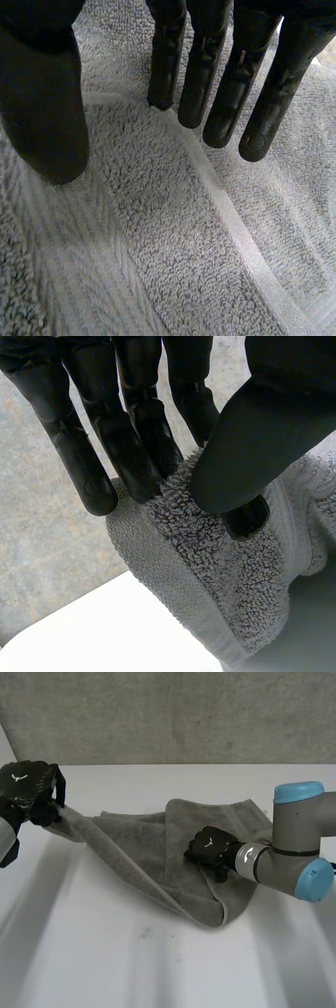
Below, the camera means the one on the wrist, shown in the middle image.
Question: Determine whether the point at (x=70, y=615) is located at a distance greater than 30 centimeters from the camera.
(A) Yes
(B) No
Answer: A

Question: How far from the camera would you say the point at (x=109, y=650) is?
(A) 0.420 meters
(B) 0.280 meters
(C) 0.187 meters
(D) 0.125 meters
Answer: A

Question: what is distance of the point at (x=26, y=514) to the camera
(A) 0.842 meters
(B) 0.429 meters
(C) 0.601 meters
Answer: C

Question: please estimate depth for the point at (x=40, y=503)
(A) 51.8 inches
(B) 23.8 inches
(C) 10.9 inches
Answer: B

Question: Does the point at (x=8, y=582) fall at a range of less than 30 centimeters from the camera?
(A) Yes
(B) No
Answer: B

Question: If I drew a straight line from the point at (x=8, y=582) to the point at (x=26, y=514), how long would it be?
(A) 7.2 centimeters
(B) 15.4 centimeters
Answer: B

